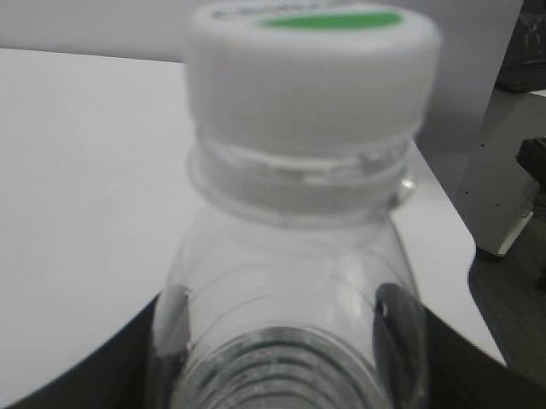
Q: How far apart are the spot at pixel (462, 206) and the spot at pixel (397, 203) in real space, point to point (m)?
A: The straight-line distance between the spot at pixel (462, 206) and the spot at pixel (397, 203) is 0.957 metres.
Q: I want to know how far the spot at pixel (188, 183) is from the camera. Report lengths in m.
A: The spot at pixel (188, 183) appears at a camera distance of 0.346 metres.
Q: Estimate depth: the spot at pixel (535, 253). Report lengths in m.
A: The depth of the spot at pixel (535, 253) is 1.301 metres.
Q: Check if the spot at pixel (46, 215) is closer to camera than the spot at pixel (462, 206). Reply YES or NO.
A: YES
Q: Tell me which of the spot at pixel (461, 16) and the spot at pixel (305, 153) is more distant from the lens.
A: Between the spot at pixel (461, 16) and the spot at pixel (305, 153), the more distant from the lens is the spot at pixel (461, 16).
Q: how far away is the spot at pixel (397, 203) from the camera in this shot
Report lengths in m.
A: In this image, the depth of the spot at pixel (397, 203) is roughly 0.348 metres.
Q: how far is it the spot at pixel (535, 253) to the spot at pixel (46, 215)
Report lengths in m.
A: From the spot at pixel (535, 253) to the spot at pixel (46, 215) it is 1.403 metres.
